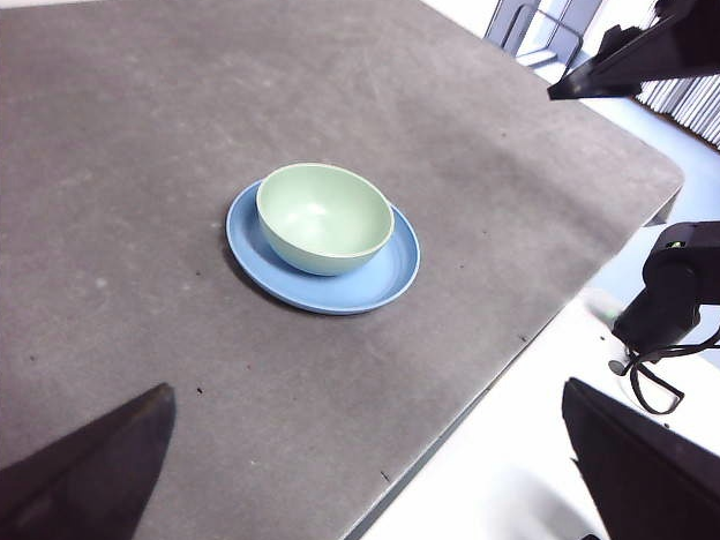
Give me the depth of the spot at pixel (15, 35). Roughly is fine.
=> ~68cm
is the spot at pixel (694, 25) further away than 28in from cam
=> no
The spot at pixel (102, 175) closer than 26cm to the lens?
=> no
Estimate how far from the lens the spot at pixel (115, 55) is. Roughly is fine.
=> ~71cm
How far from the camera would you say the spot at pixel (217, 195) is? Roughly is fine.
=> ~57cm
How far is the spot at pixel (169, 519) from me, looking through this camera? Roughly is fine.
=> ~35cm
